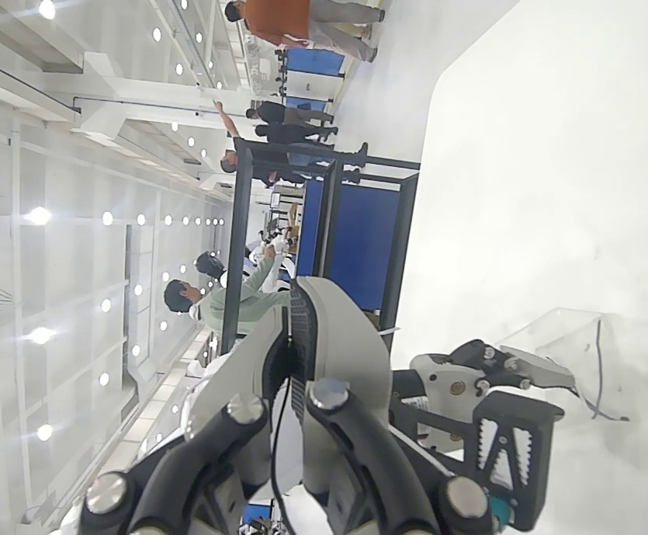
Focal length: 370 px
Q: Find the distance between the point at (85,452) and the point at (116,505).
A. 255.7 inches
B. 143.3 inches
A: A.
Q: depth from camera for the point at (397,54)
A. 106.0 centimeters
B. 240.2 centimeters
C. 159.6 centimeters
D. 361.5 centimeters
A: D.
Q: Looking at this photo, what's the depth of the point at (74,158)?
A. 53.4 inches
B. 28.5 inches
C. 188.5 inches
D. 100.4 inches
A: C.
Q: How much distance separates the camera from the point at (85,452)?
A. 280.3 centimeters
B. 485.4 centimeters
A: B.
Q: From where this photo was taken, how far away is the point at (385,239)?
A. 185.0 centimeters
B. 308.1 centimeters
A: A.
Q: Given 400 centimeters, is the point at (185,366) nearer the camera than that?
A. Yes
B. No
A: B.
